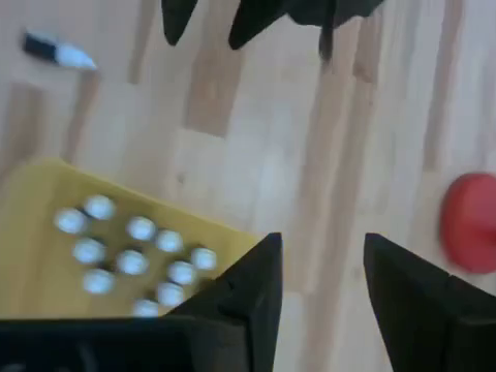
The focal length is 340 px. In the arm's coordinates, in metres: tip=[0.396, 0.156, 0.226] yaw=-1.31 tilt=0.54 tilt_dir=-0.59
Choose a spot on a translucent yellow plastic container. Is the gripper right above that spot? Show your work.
Translucent yellow plastic container: pixel (22, 227)
Going straight down, the gripper lands at: (202, 203)
Gap right in the picture ≈ -0.144 m
Gap up in the picture ≈ -0.015 m
Picture right, in the arm's axes = (cos(yaw), sin(yaw)) = (cos(-1.31), sin(-1.31)) = (0.258, -0.966)
Picture up, in the arm's axes = (-sin(yaw), cos(yaw)) = (0.966, 0.258)
Move = gap right × picture right + gap up × picture up = -0.144 × (0.258, -0.966) + (-0.015) × (0.966, 0.258) = (-0.052, 0.135) m
New position = tip + move = (0.396, 0.156) + (-0.052, 0.135) = (0.344, 0.291) m
Length of the move = √((-0.052)² + 0.135²) = 0.145 m
Lined up (within 0.02 m)? 0.145 ≥ 0.02, so no
